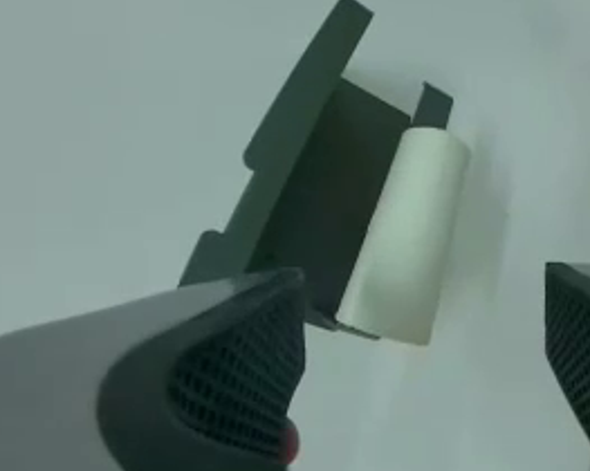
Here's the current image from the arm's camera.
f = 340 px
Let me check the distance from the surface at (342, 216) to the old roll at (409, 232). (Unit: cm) Approx. 7.4 cm.
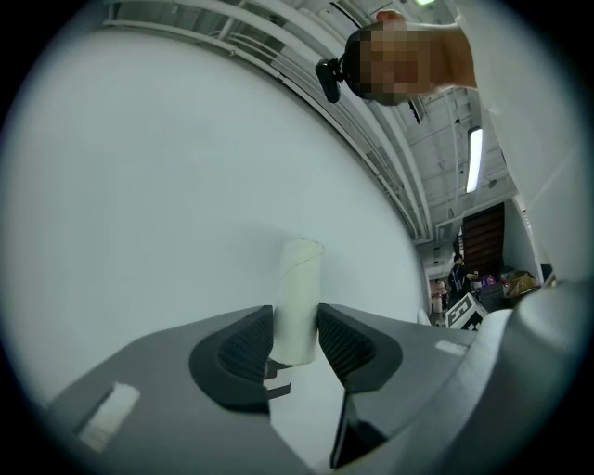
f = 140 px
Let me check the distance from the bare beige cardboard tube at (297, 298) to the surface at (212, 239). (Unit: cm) Approx. 23.3 cm.
